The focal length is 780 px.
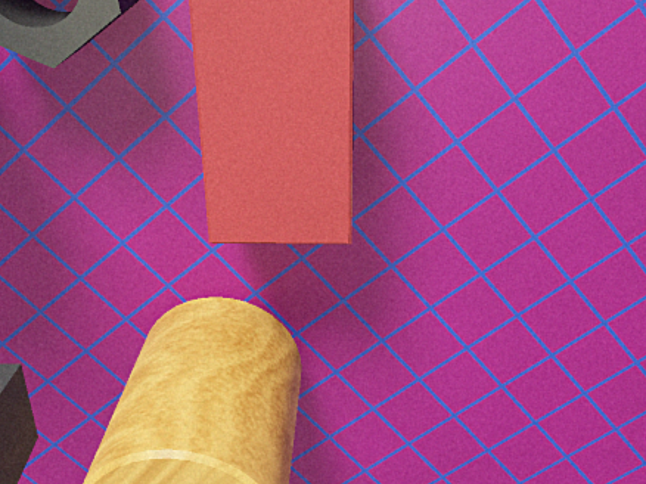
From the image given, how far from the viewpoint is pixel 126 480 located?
18.1 cm

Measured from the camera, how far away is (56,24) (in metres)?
0.18

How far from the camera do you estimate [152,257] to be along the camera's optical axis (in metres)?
0.23

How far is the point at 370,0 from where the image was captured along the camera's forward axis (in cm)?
20.0

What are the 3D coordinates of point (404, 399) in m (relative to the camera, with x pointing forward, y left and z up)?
(0.255, -0.027, -0.051)

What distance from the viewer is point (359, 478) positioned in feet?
0.89

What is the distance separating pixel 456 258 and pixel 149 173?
0.303ft

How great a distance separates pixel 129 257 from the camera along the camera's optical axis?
0.24m

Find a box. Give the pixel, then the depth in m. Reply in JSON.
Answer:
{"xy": [275, 84], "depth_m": 0.181}

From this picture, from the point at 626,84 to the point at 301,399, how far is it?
137 mm

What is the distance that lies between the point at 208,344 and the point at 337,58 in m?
0.09

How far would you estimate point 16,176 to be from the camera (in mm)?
225

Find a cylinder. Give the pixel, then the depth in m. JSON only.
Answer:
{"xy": [196, 456], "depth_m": 0.178}

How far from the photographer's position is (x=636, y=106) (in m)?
0.21

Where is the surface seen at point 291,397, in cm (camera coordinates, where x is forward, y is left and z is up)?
(22.4, 0.9, -4.4)
